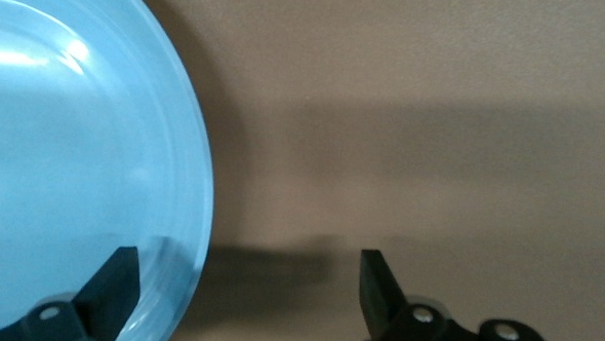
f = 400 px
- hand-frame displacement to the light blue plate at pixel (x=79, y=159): 7 cm to the left / 4 cm up / 1 cm back.
